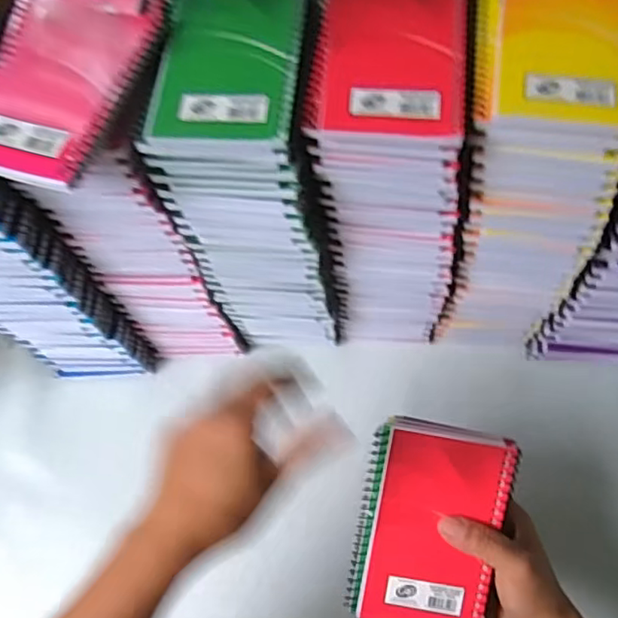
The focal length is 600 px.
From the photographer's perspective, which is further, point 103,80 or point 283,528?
point 283,528

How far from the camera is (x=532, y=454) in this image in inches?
20.86

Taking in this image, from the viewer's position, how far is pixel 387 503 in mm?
365

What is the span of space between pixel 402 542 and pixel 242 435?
130 millimetres

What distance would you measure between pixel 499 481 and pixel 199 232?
26.3 centimetres

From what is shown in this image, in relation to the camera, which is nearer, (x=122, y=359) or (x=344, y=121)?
(x=344, y=121)

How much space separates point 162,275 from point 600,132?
320 millimetres

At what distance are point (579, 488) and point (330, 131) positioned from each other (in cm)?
37.9

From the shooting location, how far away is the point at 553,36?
390 mm

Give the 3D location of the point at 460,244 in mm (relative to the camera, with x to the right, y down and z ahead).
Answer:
(111, -41, 448)

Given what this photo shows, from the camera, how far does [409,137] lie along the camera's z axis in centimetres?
36.6

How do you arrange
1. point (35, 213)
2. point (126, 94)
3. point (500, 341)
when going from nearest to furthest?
point (126, 94) → point (35, 213) → point (500, 341)

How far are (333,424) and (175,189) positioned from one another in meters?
0.183

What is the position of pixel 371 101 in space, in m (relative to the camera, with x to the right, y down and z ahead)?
(0.037, -0.112, 0.375)

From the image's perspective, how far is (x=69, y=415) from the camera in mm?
581

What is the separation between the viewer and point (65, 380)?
0.590m

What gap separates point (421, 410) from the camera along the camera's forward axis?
0.547 m

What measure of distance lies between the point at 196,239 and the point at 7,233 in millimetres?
123

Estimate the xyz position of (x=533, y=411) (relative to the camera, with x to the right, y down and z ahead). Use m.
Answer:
(0.211, 0.099, 0.540)

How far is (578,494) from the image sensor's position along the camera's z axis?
1.679ft

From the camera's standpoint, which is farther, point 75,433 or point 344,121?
point 75,433

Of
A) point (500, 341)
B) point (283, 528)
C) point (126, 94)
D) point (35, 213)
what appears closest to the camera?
point (126, 94)

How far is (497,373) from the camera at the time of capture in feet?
1.815
